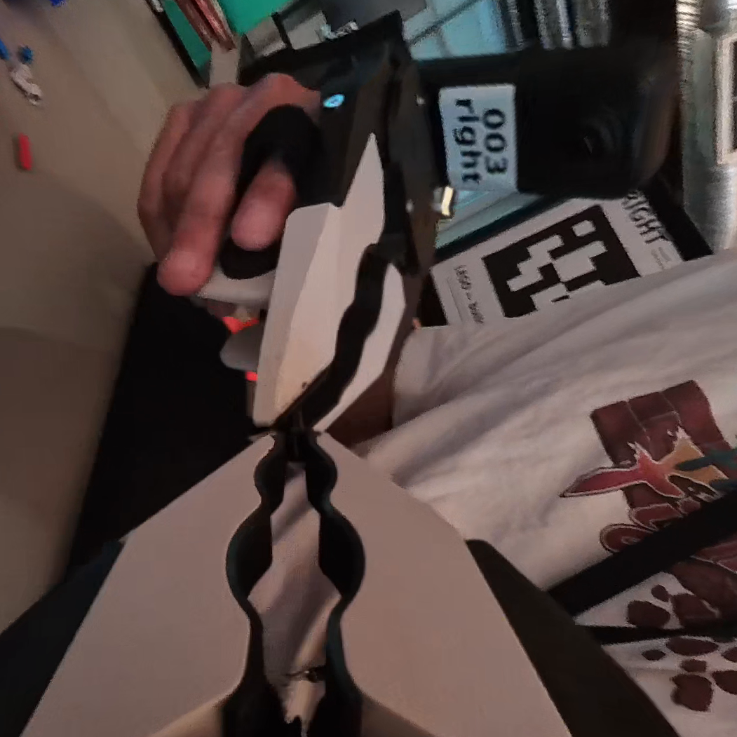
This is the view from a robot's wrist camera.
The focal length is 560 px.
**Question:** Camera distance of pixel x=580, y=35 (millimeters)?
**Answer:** 5975 millimeters

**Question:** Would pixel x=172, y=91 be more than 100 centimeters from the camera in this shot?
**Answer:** No

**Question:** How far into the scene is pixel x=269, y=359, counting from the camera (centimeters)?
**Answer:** 15.1 centimeters

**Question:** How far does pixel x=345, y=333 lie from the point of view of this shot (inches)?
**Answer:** 7.5 inches

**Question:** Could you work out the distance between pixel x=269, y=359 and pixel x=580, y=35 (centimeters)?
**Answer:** 668.7 centimeters

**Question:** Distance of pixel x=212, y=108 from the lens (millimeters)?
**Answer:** 231 millimeters

